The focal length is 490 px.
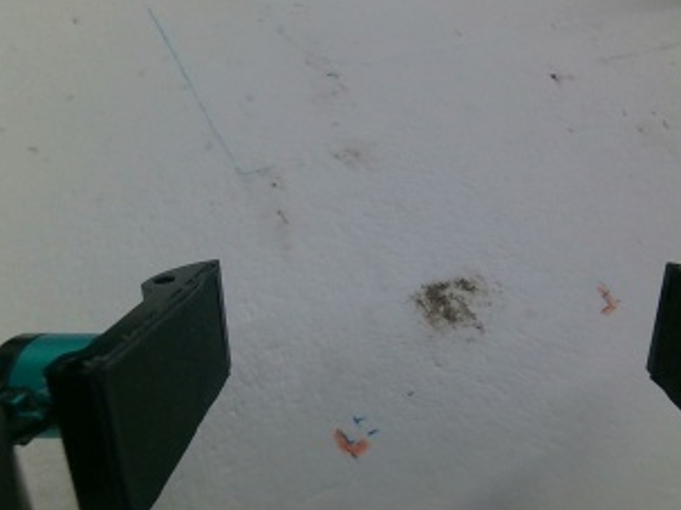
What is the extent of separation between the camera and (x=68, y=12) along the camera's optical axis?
0.800ft

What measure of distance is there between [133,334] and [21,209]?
12.8 centimetres

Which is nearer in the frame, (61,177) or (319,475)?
(319,475)

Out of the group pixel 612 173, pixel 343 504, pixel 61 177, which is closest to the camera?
pixel 343 504

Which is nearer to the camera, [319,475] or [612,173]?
[319,475]

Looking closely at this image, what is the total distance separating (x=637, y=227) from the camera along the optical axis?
18.1 cm

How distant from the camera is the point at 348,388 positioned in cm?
13.6

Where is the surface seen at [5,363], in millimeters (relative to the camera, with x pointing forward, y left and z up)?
(75, 48, -16)

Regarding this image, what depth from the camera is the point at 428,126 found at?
210 millimetres

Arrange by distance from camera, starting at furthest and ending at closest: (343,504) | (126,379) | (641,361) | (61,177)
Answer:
(61,177) → (641,361) → (343,504) → (126,379)

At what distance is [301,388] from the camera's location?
13.6 cm

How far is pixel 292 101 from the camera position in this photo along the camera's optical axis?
0.21m

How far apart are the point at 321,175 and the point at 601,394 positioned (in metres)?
0.12

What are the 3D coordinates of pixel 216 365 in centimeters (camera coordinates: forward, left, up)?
(9.4, 2.3, -2.1)

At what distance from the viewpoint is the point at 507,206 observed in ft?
0.60

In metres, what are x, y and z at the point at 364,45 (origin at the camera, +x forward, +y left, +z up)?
(0.247, -0.012, 0.106)

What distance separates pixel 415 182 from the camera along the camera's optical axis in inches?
7.41

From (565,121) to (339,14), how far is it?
133 millimetres

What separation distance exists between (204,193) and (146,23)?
0.390 ft

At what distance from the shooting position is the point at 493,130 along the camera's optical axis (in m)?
0.21

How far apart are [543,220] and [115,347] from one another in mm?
159

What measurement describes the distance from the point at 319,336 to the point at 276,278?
0.081 feet

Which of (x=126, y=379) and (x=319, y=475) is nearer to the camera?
(x=126, y=379)
